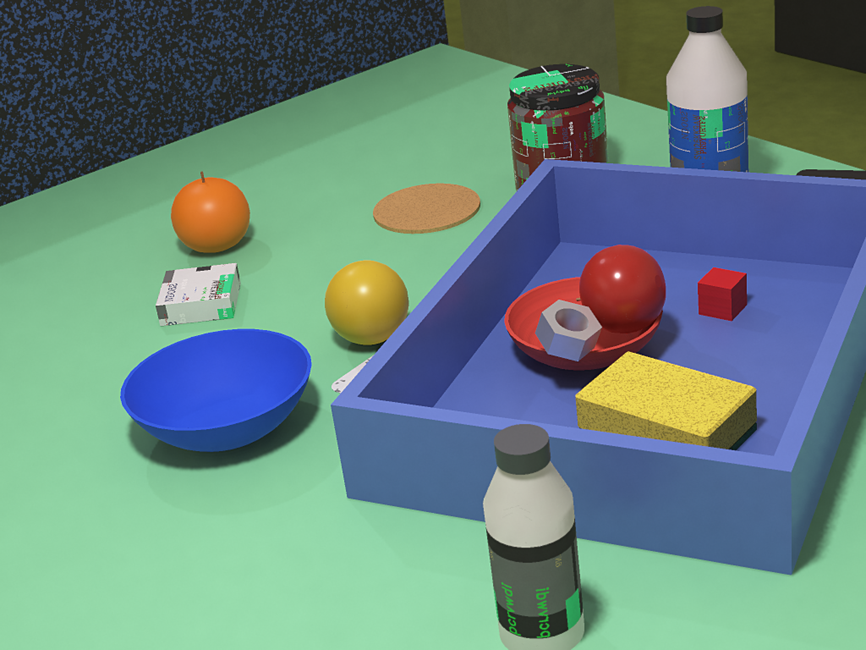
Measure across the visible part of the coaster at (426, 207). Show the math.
True size ≈ 10.0 cm
Edges: (373, 214), (479, 202)
Size in the image = √((479 - 373)² + (214 - 202)²) = 107 px
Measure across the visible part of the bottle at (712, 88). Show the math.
True size ≈ 6.5 cm
Edges: (667, 90), (746, 88)
Size in the image = √((746 - 667)² + (90 - 88)²) = 79 px
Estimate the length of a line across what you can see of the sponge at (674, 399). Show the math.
True size ≈ 11.6 cm
Edges: (585, 387), (756, 411)
Size in the image = √((756 - 585)² + (411 - 387)²) = 173 px
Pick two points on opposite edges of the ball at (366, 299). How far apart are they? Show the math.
True size ≈ 6.5 cm
Edges: (338, 333), (393, 270)
Size in the image = √((393 - 338)² + (333 - 270)²) = 84 px
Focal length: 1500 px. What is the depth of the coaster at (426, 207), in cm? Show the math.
Depth = focal length · true size / size in the image = 1500 · 10.0 / 107 = 140.2 cm
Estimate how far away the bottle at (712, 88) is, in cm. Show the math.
Depth = focal length · true size / size in the image = 1500 · 6.5 / 79 = 123.4 cm
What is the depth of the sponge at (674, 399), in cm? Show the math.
Depth = focal length · true size / size in the image = 1500 · 11.6 / 173 = 100.6 cm
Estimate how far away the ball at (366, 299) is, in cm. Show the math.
Depth = focal length · true size / size in the image = 1500 · 6.5 / 84 = 116.1 cm
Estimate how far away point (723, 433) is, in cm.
98.6
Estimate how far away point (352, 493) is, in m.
1.015
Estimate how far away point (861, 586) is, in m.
0.881
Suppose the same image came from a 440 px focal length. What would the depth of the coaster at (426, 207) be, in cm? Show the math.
Depth = focal length · true size / size in the image = 440 · 10.0 / 107 = 41.1 cm
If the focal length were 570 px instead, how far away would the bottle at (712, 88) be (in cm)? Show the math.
Depth = focal length · true size / size in the image = 570 · 6.5 / 79 = 46.9 cm
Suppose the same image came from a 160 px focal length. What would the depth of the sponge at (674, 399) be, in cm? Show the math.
Depth = focal length · true size / size in the image = 160 · 11.6 / 173 = 10.7 cm
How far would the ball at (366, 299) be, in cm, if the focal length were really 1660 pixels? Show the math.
Depth = focal length · true size / size in the image = 1660 · 6.5 / 84 = 128.5 cm
